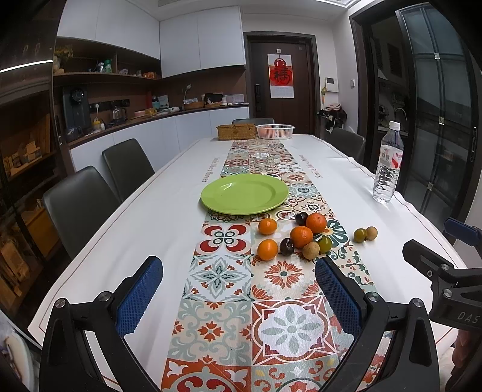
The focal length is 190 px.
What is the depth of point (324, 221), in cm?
31.8
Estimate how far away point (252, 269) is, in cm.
27.1
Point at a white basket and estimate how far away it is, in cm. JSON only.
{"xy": [268, 131], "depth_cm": 112.3}
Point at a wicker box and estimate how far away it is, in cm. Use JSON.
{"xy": [236, 131], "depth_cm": 115.6}
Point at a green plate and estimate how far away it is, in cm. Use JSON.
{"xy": [240, 194], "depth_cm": 48.1}
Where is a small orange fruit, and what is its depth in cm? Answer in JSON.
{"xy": [268, 247], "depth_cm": 27.9}
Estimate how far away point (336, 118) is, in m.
1.85
